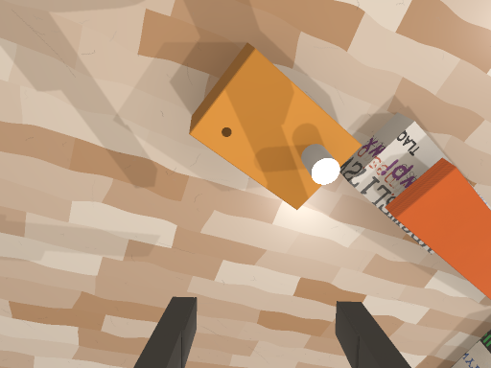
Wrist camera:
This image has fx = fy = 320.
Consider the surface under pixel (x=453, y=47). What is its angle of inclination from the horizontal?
0 degrees
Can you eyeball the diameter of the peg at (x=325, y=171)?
1.4 cm
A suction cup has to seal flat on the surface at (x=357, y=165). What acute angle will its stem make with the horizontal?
0 degrees
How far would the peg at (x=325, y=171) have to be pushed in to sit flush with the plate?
1.9 cm
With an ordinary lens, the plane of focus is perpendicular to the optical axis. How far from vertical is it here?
61 degrees
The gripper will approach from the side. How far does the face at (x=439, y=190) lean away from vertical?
82 degrees
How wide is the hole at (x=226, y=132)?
0.5 cm
